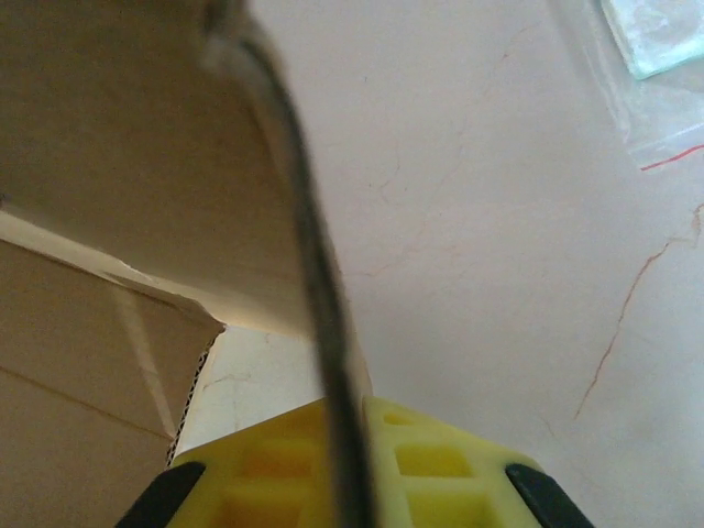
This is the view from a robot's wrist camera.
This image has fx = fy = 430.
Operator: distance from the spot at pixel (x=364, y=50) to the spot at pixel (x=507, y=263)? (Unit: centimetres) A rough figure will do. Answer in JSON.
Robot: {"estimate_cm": 10}
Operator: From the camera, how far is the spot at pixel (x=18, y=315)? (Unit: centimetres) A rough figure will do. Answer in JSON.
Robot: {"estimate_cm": 18}
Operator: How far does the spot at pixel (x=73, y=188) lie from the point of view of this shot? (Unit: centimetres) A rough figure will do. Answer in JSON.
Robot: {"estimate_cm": 18}
